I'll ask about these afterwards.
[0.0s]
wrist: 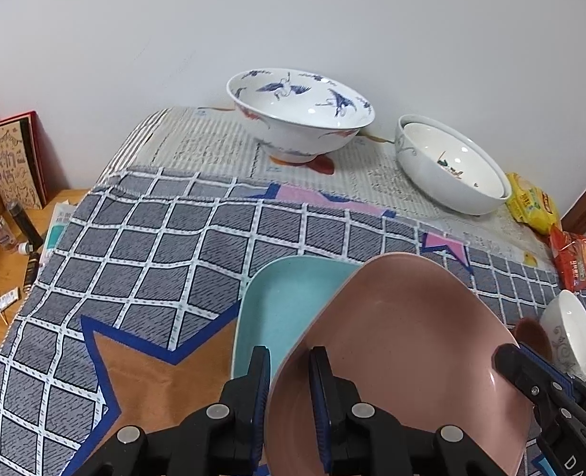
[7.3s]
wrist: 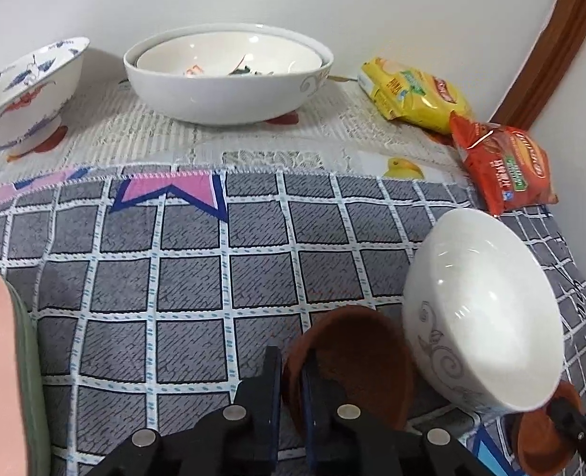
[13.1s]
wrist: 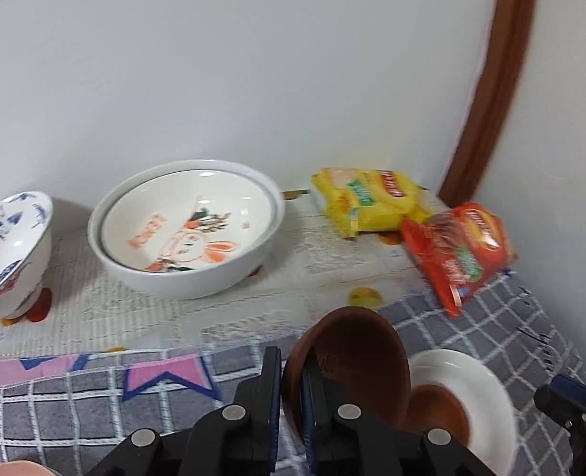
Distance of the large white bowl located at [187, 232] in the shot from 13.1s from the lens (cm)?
The photo places the large white bowl located at [187, 232] in the shot from 13.1s at a depth of 32.3 centimeters.

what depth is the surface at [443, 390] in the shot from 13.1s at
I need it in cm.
Seen from the camera, the surface at [443, 390] in the shot from 13.1s lies at a depth of 18.5 centimeters.

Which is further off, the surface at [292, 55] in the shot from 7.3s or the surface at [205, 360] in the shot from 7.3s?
Between the surface at [292, 55] in the shot from 7.3s and the surface at [205, 360] in the shot from 7.3s, the one lying at greater depth is the surface at [292, 55] in the shot from 7.3s.

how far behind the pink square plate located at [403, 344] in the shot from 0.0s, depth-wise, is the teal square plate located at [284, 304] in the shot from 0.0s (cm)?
The teal square plate located at [284, 304] in the shot from 0.0s is more remote from the camera than the pink square plate located at [403, 344] in the shot from 0.0s by 7.3 centimeters.

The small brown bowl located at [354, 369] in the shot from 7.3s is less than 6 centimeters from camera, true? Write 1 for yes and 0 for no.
0

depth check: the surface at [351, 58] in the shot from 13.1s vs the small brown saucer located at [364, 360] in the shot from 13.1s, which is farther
Out of the surface at [351, 58] in the shot from 13.1s and the small brown saucer located at [364, 360] in the shot from 13.1s, the one further from the camera is the surface at [351, 58] in the shot from 13.1s.

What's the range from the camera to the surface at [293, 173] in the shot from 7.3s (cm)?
The distance from the camera to the surface at [293, 173] in the shot from 7.3s comes out to 21.8 centimeters.

